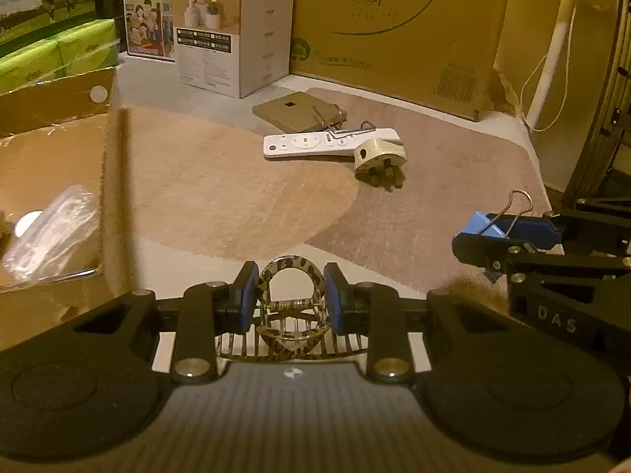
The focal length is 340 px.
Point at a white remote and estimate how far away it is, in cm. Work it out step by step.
Pixel: (325, 141)
Opposite edges: (263, 147), (401, 140)
Apparent size = sqrt((401 - 263)**2 + (147 - 140)**2) = 138 px
Actual size ~ 14.1 cm
Depth = focal length * actual size / apparent size = 340 * 14.1 / 138 = 34.7 cm
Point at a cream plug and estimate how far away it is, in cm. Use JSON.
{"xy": [381, 162], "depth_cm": 32.0}
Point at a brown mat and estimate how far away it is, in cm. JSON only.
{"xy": [228, 189], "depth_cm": 30.8}
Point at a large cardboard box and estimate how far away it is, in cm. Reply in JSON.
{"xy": [393, 17], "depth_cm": 43.6}
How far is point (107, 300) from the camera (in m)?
0.158
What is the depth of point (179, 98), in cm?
45.8
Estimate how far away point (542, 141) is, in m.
0.870
